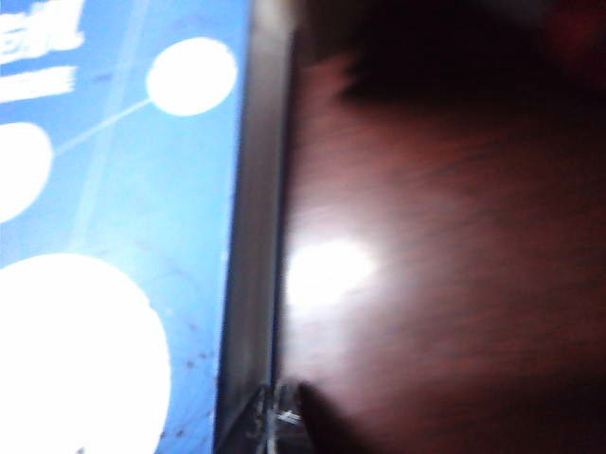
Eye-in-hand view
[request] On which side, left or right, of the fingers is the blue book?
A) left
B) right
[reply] A
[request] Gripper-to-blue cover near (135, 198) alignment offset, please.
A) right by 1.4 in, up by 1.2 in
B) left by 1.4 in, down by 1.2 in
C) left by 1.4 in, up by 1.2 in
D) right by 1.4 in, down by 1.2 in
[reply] C
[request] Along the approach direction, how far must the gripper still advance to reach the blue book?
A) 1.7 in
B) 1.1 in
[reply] A
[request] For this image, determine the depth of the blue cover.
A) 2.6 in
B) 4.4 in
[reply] B
